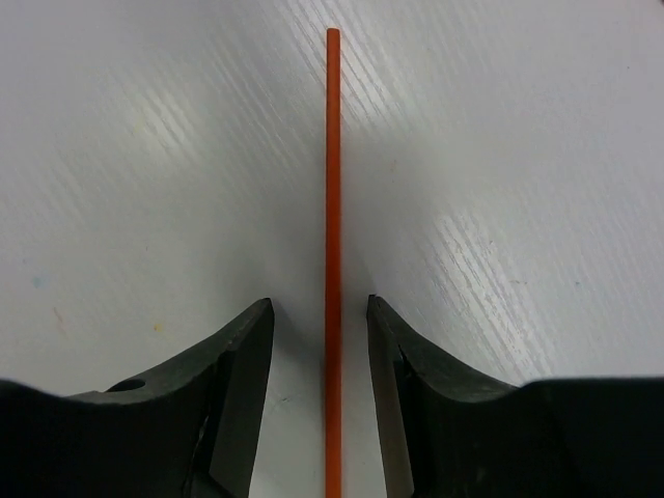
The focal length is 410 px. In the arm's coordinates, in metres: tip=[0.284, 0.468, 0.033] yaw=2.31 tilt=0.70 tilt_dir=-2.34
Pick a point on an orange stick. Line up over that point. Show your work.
Orange stick: pixel (332, 156)
Where the gripper would land: (320, 303)
Gap right in the image: about 0.006 m
Gap up in the image: about 0.053 m
Image right, in the arm's axes = (cos(yaw), sin(yaw)) = (cos(2.31), sin(2.31)) = (-0.674, 0.739)
Image up, in the arm's axes = (-sin(yaw), cos(yaw)) = (-0.739, -0.674)
Move = gap right * image right + gap up * image up = 0.006 * (-0.674, 0.739) + 0.053 * (-0.739, -0.674) = (-0.043, -0.031) m
Target = tip + move = (0.284, 0.468) + (-0.043, -0.031) = (0.241, 0.437) m
Length of the move = sqrt((-0.043)^2 + (-0.031)^2) = 0.053 m
Lined up before the move (within 0.02 m)? 0.053 >= 0.02, so no
